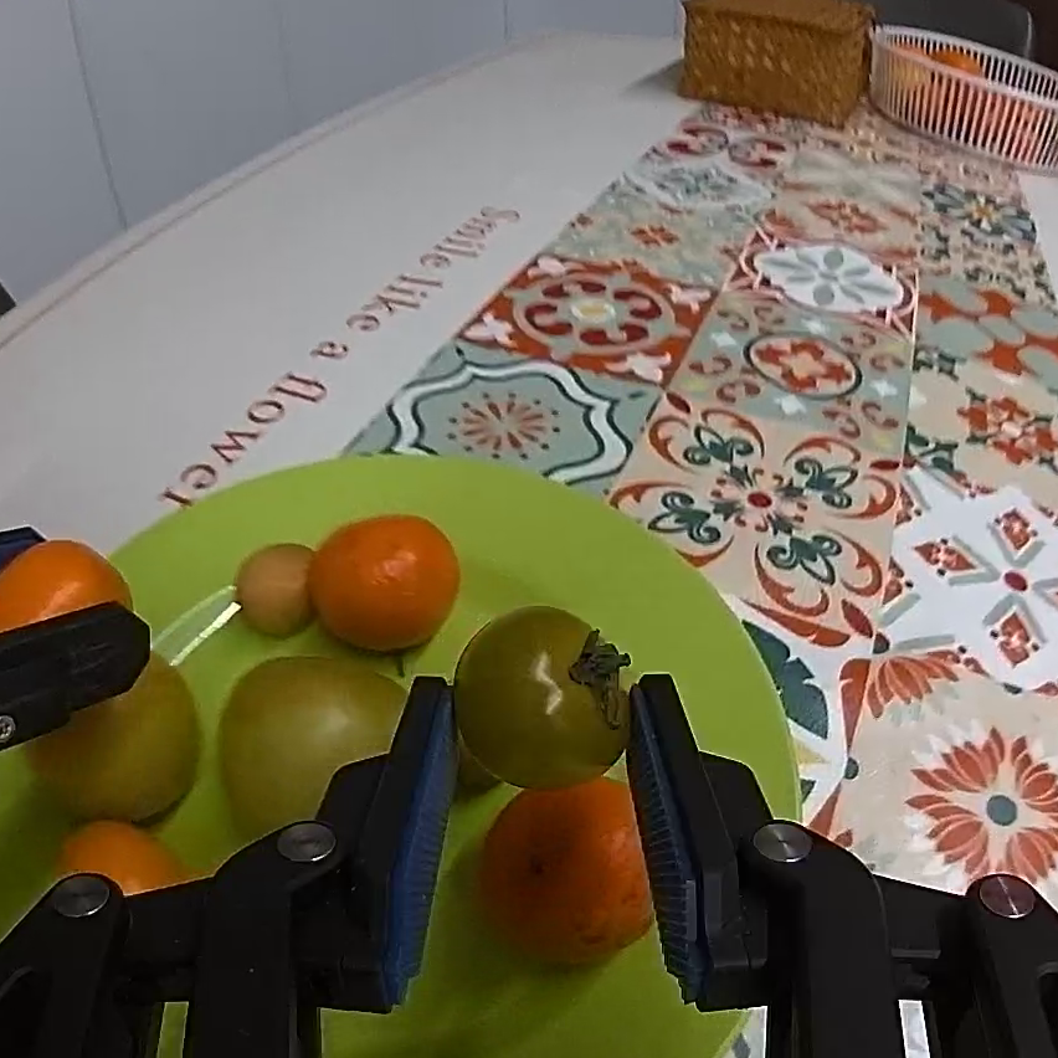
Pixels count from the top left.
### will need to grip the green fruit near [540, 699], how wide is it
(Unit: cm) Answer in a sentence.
Width-wise, the green fruit near [540, 699] comes in at 2.7 cm.

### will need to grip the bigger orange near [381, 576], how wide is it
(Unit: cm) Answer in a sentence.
Width-wise, the bigger orange near [381, 576] comes in at 4.1 cm.

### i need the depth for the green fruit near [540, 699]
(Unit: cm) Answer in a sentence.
From the viewpoint of this photo, the green fruit near [540, 699] is 11.0 cm away.

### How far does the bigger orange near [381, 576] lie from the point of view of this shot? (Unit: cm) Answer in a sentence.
The distance between the lens and the bigger orange near [381, 576] is 19.4 cm.

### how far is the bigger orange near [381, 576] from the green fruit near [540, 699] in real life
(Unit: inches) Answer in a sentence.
A straight line from the green fruit near [540, 699] to the bigger orange near [381, 576] would be 3.7 in long.

